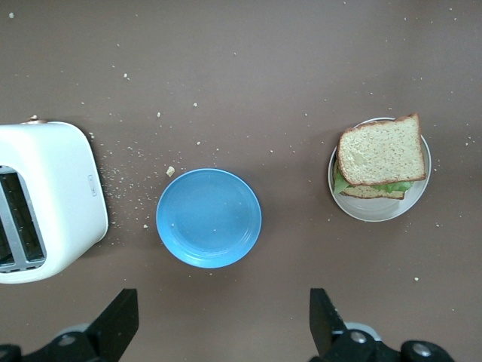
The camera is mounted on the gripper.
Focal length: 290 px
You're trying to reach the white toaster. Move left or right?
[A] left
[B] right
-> A
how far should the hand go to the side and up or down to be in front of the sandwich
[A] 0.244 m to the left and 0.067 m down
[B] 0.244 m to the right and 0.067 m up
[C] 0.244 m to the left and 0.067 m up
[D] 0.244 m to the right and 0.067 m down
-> B
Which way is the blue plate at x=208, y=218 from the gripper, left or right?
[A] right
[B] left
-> B
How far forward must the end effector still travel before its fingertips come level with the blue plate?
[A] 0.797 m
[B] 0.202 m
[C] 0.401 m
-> C
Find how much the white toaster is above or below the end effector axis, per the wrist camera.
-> 0.014 m up
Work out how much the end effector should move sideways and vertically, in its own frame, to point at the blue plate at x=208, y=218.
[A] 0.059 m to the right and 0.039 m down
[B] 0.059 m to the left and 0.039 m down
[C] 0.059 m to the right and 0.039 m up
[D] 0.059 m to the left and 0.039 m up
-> B
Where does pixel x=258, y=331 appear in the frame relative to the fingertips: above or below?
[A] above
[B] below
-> B
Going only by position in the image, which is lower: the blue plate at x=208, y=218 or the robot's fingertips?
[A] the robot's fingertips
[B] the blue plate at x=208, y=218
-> A
